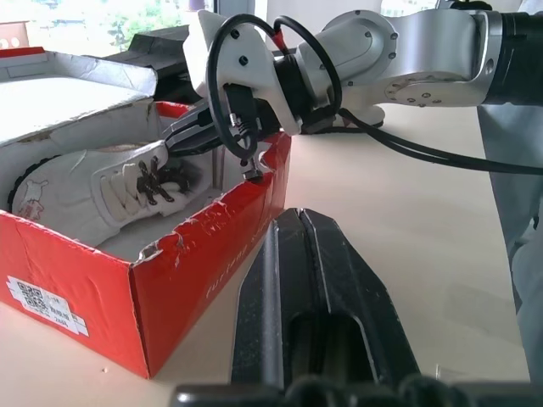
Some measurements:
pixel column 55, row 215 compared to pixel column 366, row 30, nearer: Pixel column 55, row 215.
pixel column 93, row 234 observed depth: 186mm.
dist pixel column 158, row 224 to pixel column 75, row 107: 92mm.
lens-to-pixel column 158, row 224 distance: 230mm.
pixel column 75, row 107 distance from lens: 213mm.
